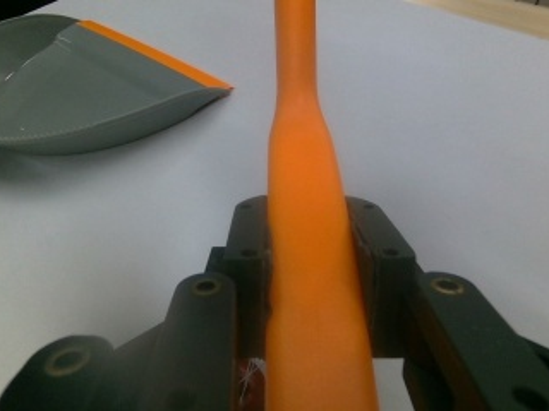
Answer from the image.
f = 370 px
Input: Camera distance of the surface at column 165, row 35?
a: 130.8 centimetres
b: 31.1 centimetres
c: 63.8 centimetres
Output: b
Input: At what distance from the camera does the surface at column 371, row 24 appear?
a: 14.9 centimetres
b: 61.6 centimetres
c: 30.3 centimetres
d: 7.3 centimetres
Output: c
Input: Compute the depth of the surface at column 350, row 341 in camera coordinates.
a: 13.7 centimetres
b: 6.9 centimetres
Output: b
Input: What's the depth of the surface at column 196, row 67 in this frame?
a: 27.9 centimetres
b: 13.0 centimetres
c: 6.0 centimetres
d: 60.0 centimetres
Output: a
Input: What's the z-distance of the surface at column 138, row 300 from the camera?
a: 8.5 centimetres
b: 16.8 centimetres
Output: b
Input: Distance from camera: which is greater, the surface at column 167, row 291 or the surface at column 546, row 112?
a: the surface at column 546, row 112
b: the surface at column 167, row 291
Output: a
